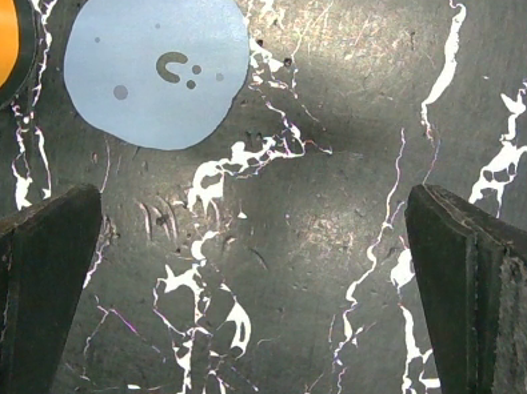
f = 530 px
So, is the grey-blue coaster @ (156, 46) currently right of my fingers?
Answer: no
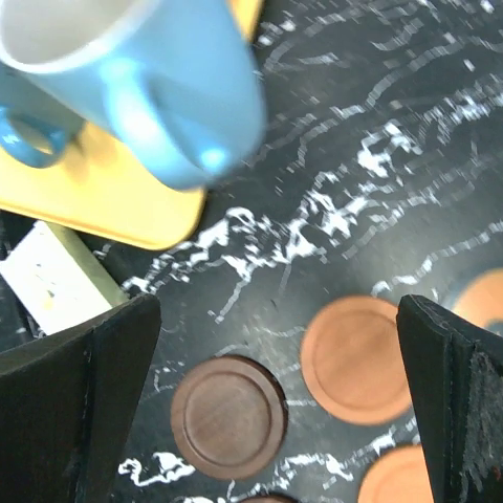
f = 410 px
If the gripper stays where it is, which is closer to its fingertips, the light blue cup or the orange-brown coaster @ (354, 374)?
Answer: light blue cup
